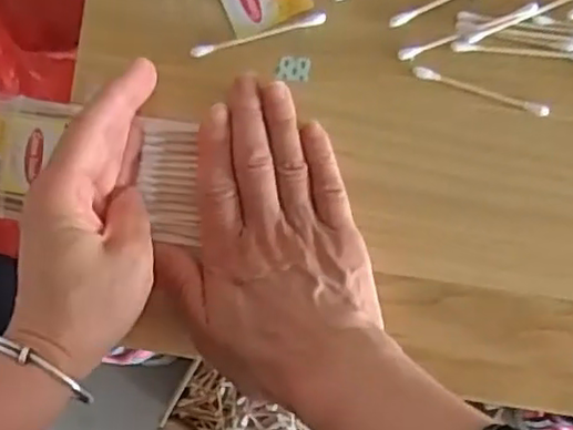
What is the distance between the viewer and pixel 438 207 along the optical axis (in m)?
0.40

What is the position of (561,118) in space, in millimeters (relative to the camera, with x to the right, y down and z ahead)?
(141, -49, 406)

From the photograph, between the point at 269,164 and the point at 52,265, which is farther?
the point at 269,164

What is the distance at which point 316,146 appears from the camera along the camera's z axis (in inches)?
15.37

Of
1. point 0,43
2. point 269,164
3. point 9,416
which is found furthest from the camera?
point 0,43

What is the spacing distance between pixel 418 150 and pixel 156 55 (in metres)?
0.15

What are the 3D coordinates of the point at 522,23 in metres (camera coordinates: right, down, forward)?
(0.120, -0.097, 0.407)

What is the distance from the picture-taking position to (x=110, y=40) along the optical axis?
0.40 m

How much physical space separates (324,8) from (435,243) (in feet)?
0.45

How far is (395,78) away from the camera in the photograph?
0.41 m

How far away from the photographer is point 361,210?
40.1 centimetres

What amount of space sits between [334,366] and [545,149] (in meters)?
0.17

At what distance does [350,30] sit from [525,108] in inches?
3.92

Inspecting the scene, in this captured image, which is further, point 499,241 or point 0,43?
point 0,43

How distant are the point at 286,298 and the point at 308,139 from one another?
0.09 metres

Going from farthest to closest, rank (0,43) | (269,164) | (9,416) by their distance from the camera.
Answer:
(0,43)
(269,164)
(9,416)

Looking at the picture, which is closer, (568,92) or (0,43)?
(568,92)

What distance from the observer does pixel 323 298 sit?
35.5cm

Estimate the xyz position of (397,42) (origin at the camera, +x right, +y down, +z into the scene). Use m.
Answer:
(0.057, -0.089, 0.405)

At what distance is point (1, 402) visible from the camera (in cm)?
31.0

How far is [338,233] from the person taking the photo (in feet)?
1.23

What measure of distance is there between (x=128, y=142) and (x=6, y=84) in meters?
0.43

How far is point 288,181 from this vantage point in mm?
382
